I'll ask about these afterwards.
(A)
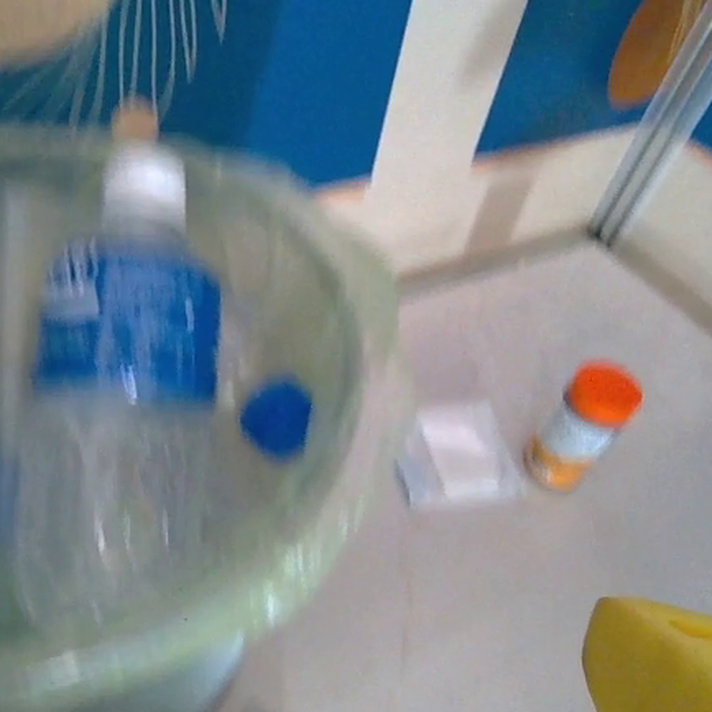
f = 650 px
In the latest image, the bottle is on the right.
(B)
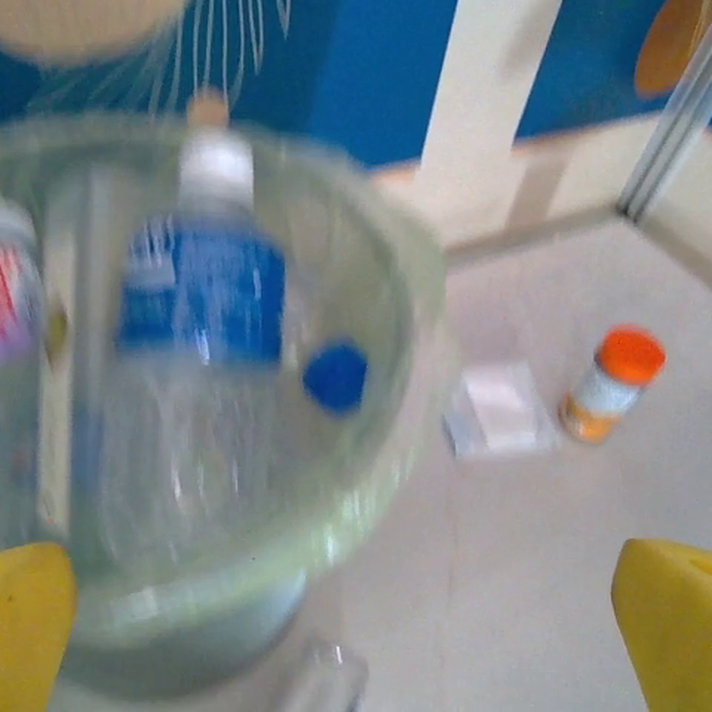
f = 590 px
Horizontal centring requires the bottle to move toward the left.
